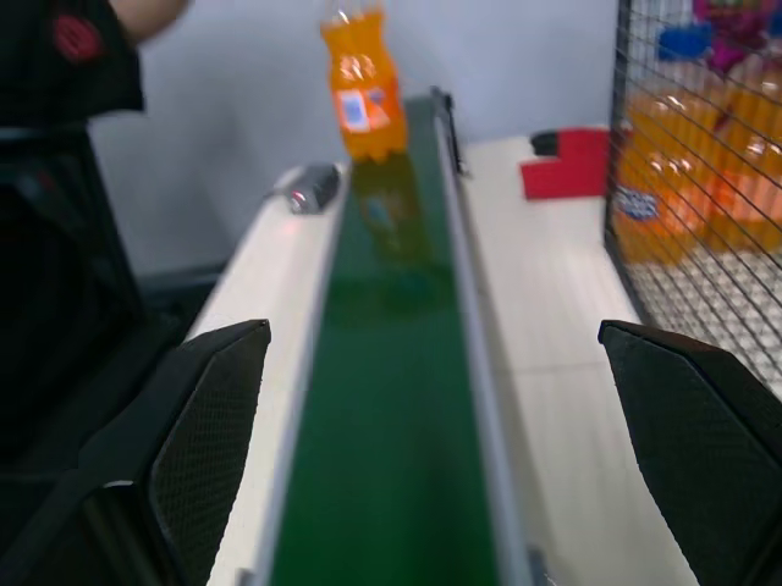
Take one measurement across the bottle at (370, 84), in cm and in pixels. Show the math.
True size ≈ 6.3 cm
Endpoints: (333, 91), (398, 80)
Size in the image = √((398 - 333)² + (91 - 80)²) = 66 px
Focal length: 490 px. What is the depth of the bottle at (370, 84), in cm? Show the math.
Depth = focal length × true size / size in the image = 490 × 6.3 / 66 = 46.8 cm
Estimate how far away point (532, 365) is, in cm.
31.5
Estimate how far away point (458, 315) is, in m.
0.254
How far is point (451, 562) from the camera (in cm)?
15.6
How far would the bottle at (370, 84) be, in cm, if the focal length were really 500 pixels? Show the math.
Depth = focal length × true size / size in the image = 500 × 6.3 / 66 = 47.7 cm
